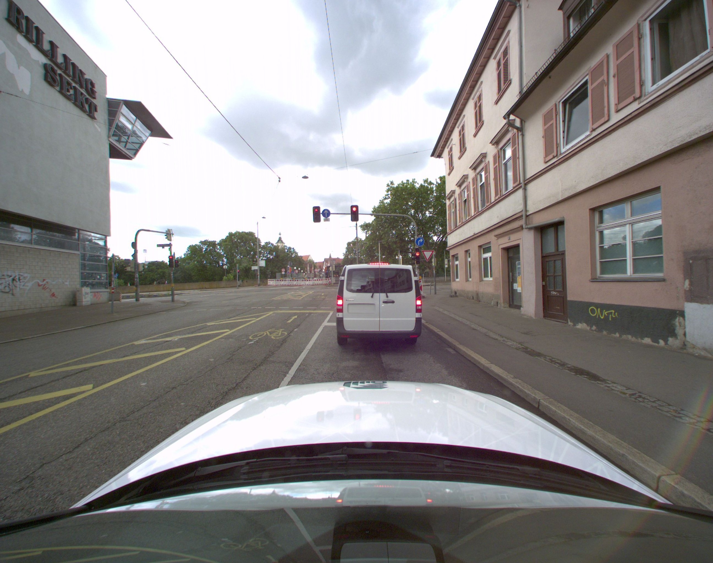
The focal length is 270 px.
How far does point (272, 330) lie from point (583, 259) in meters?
8.81

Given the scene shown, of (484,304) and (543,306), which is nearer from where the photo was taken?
(543,306)

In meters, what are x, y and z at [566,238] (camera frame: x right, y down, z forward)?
(5.83, -1.17, 7.57)

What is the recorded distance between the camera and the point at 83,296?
53.9 ft

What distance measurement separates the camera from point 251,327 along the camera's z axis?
8391 mm

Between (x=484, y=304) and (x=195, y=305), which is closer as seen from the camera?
(x=484, y=304)

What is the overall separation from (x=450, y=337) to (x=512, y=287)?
250 inches

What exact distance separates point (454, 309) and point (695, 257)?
765 centimetres

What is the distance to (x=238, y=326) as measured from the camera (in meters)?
8.62

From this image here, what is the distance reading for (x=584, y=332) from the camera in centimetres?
671

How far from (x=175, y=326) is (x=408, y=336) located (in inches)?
318

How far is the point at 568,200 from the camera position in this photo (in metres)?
7.47

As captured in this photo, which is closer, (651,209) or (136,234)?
(651,209)

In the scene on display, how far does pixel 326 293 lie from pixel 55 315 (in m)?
15.3

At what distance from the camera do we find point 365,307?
218 inches

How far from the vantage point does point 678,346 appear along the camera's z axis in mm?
4981

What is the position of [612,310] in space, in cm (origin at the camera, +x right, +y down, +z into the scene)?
(589, 71, 625)

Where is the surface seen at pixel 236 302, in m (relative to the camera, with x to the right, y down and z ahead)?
(-7.92, 1.42, 16.94)

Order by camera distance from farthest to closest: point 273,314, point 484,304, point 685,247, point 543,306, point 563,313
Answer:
point 484,304 → point 273,314 → point 543,306 → point 563,313 → point 685,247

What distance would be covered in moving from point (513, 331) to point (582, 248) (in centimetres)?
285

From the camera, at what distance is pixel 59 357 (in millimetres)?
5532

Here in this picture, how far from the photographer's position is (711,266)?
14.7ft

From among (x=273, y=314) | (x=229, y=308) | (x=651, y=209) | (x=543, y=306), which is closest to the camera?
(x=651, y=209)
